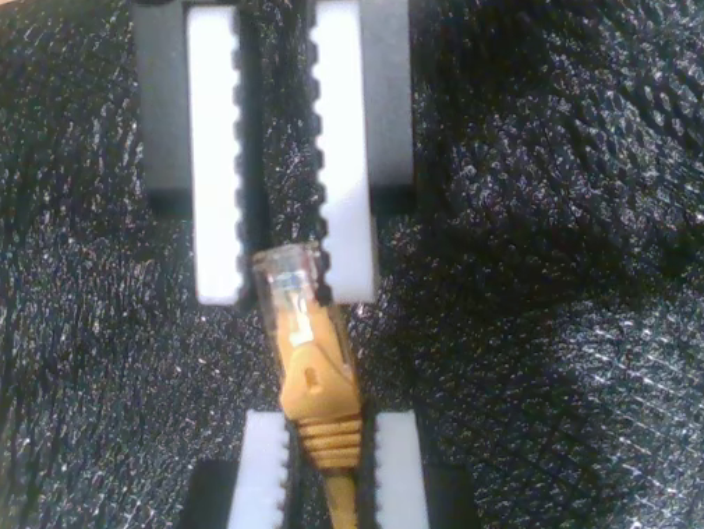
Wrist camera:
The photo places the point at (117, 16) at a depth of 456 millimetres.
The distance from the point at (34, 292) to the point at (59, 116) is 96 millimetres.
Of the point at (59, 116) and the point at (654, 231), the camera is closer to the point at (654, 231).
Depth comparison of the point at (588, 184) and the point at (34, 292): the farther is the point at (34, 292).
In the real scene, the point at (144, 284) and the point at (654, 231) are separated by 247 millimetres, point to point.
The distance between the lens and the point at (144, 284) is 433 millimetres.
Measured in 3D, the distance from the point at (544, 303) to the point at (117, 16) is 271 millimetres.
